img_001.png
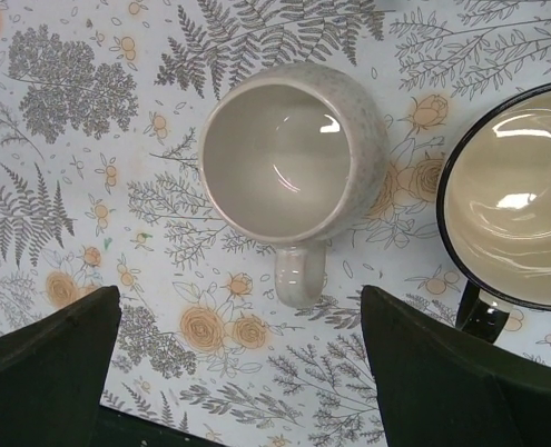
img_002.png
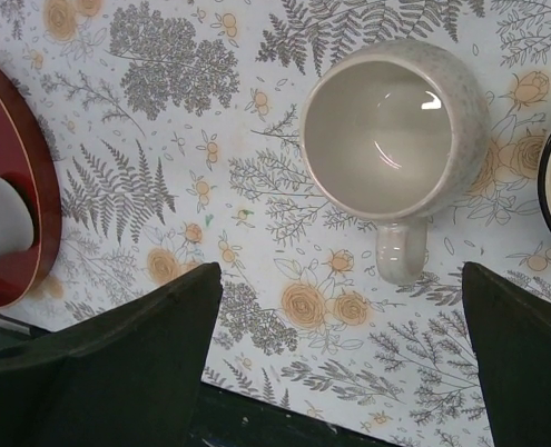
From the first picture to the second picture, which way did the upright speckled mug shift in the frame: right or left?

right

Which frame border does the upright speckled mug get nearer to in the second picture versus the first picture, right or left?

right

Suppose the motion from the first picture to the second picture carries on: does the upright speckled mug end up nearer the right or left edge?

right

